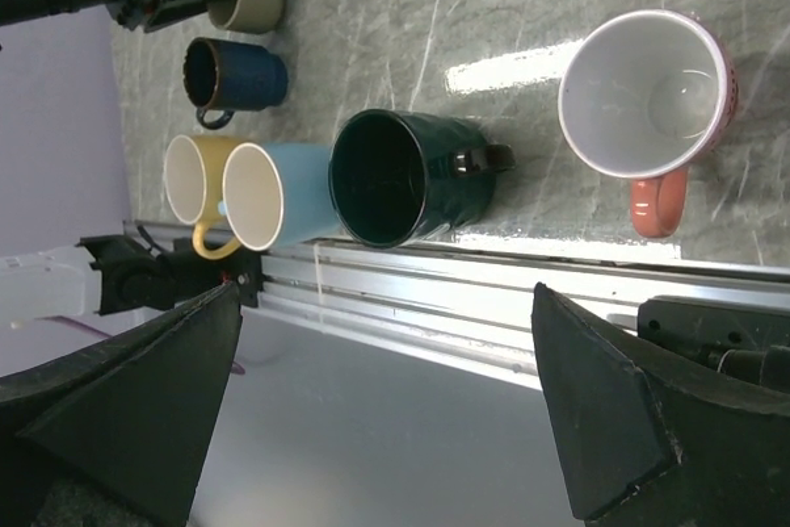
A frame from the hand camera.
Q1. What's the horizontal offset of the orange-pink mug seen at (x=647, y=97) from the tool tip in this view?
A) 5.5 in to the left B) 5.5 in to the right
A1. B

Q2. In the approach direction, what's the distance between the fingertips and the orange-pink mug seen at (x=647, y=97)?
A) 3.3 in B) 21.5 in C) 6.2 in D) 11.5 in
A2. C

